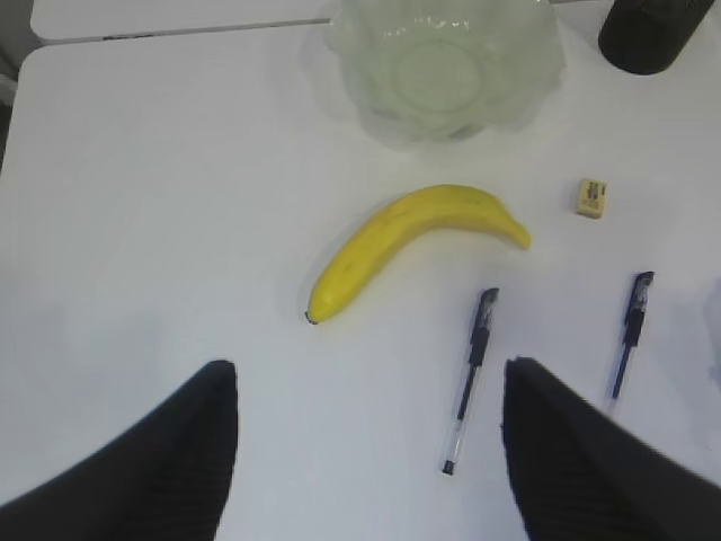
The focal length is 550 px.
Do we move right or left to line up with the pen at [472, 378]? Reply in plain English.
Right, I think.
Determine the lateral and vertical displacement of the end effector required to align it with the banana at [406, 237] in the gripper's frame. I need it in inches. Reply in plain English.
Go 1.3 in right and 3.2 in down.
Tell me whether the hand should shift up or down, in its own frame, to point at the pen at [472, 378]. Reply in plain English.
You'd move down.
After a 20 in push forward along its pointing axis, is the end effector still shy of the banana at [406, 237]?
no
